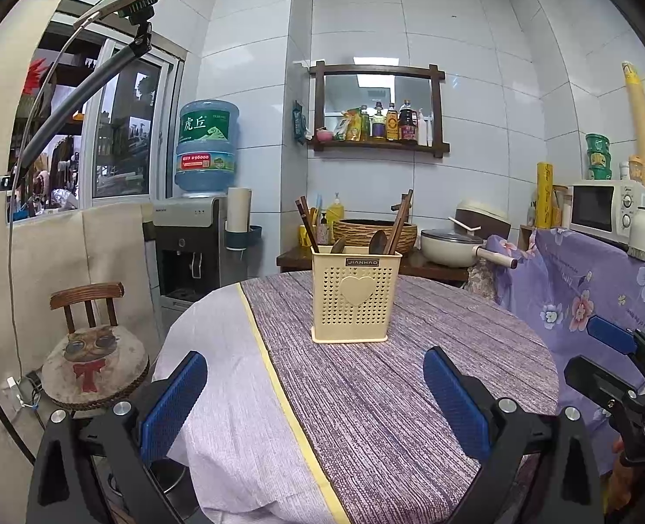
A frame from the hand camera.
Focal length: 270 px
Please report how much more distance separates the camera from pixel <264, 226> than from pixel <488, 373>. 81.8 cm
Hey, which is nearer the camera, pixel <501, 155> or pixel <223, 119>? pixel <223, 119>
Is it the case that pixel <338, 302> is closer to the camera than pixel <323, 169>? yes
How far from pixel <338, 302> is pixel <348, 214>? 109.5 cm
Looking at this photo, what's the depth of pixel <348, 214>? 145.9 cm
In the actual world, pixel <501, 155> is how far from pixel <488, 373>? 139.8 cm
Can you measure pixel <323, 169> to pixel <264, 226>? 52.9 cm
